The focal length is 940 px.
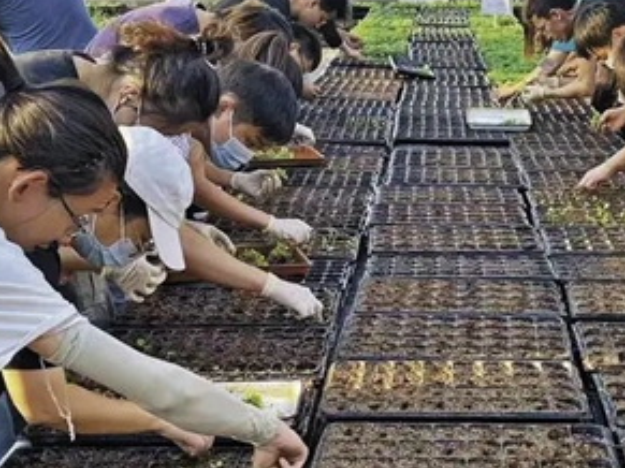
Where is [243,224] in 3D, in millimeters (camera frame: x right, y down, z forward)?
(-257, -35, 3704)

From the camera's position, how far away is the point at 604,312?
2849 mm

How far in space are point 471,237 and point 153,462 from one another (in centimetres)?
187

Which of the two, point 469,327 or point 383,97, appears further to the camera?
point 383,97

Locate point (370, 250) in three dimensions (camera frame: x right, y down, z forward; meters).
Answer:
(0.22, 0.06, 3.58)

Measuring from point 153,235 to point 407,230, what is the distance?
4.49 ft

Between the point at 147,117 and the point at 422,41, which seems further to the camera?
the point at 422,41

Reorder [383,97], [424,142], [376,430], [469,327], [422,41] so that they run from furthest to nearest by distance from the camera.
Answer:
[422,41] > [383,97] > [424,142] > [469,327] > [376,430]

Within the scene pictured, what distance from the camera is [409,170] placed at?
15.5ft

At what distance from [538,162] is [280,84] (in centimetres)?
187

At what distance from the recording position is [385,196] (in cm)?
429

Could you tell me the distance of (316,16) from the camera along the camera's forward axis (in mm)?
7079

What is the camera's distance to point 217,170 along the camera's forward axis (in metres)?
3.96

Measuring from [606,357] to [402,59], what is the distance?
235 inches

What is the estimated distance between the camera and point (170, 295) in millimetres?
3249

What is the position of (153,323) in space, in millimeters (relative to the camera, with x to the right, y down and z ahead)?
(-483, 277, 3000)

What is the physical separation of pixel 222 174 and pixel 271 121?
2.15 feet

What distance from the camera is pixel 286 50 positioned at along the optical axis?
4.52 metres

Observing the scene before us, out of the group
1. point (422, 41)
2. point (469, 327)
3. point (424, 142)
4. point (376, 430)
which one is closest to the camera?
point (376, 430)

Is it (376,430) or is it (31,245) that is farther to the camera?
(376,430)

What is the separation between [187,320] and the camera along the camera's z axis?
3.02 meters

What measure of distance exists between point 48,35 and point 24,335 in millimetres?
3934

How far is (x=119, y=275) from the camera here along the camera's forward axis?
3.00 meters
